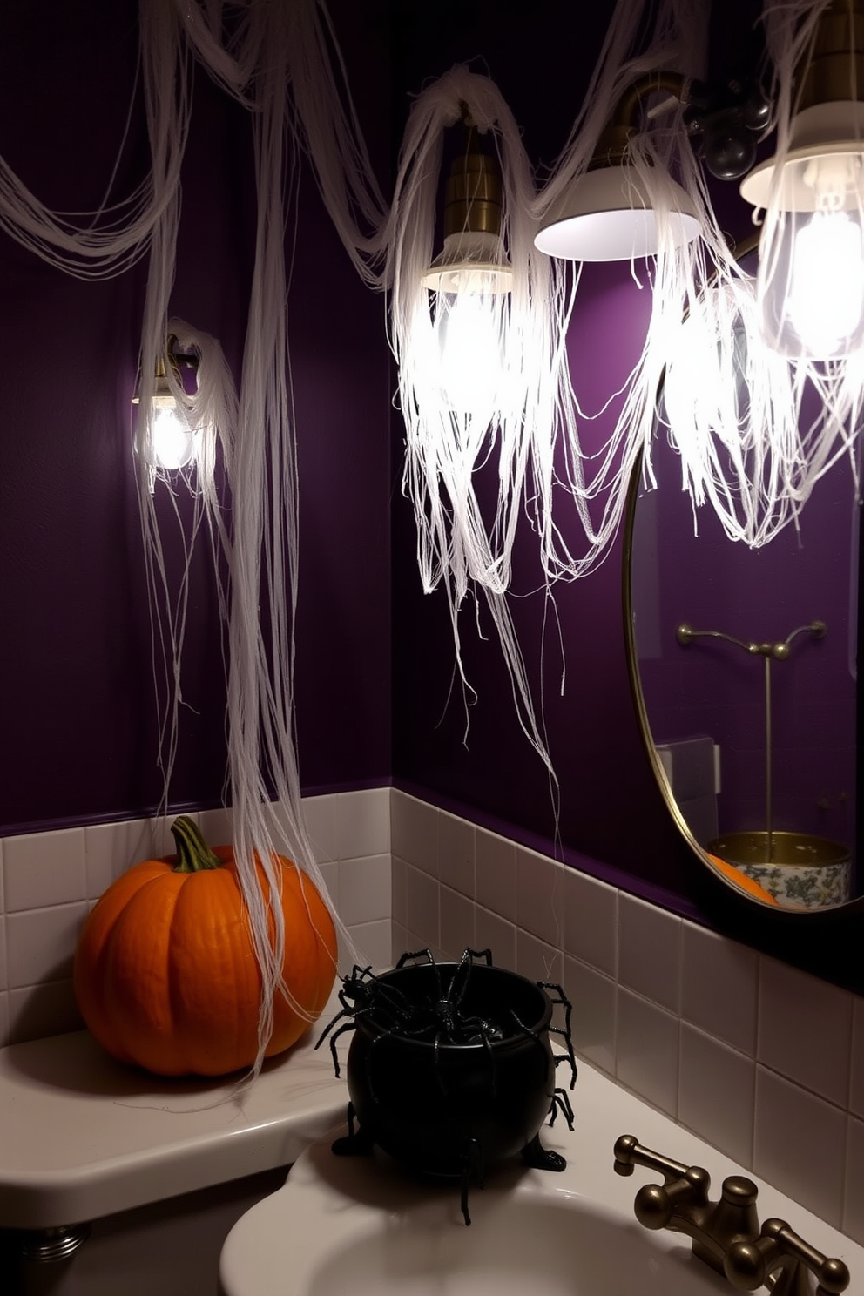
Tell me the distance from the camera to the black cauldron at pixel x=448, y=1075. About 1.22m.
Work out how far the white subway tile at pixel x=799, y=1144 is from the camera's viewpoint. About 1.21m.
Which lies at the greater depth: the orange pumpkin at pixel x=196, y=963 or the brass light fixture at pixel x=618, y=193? The orange pumpkin.
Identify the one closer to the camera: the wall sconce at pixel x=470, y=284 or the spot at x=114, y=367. The wall sconce at pixel x=470, y=284.
